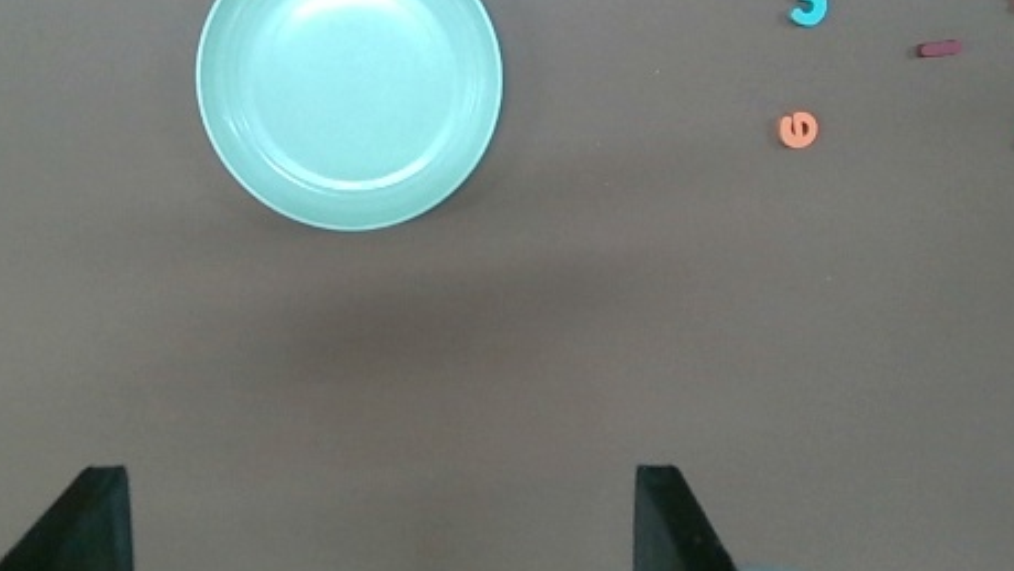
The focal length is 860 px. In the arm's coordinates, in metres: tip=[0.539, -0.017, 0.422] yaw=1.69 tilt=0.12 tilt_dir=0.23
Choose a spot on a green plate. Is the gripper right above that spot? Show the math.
Green plate: pixel (347, 51)
Spot straight below the gripper: (414, 122)
Gap right in the picture ~ -0.043 m
Gap up in the picture ~ 0.050 m
Picture right, in the arm's axes = (cos(yaw), sin(yaw)) = (cos(1.69), sin(1.69)) = (-0.119, 0.993)
Picture up, in the arm's axes = (-sin(yaw), cos(yaw)) = (-0.993, -0.119)
Move = gap right * picture right + gap up * picture up = -0.043 * (-0.119, 0.993) + 0.050 * (-0.993, -0.119) = (-0.045, -0.049) m
Goal = tip + move = (0.539, -0.017) + (-0.045, -0.049) = (0.494, -0.066) m
Distance to move = sqrt((-0.045)**2 + (-0.049)**2) = 0.067 m
Lined up (within 0.02 m)? 0.067 >= 0.02, so no
